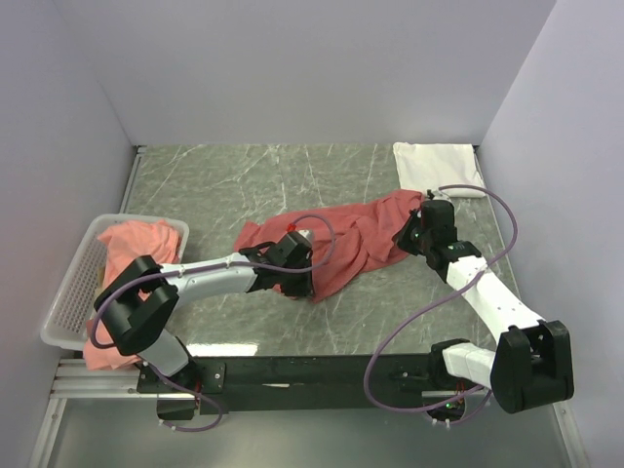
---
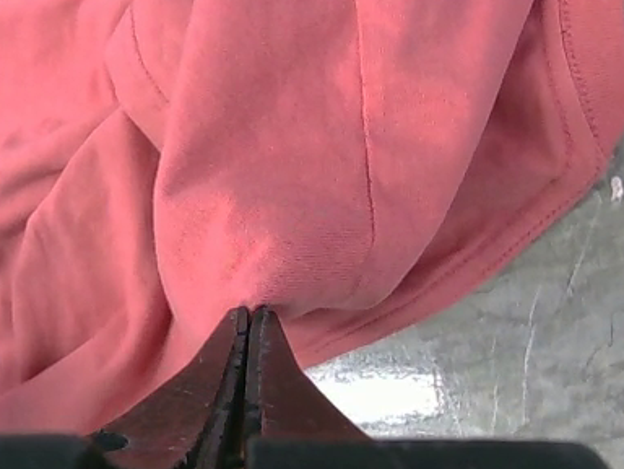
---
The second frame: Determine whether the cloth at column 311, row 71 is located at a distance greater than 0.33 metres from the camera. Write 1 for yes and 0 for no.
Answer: 0
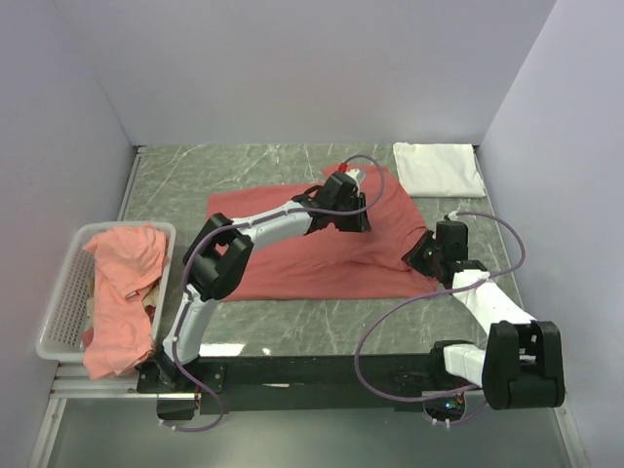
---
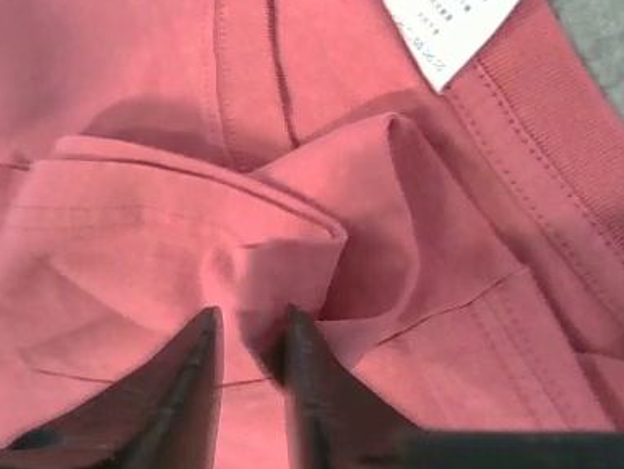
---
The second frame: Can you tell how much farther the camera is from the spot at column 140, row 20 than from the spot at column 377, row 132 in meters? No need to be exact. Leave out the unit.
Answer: 0.04
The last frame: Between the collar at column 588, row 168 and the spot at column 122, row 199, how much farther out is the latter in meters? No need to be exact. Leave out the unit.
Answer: 0.04
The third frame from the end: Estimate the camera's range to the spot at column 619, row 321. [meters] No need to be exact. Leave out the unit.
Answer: 0.22
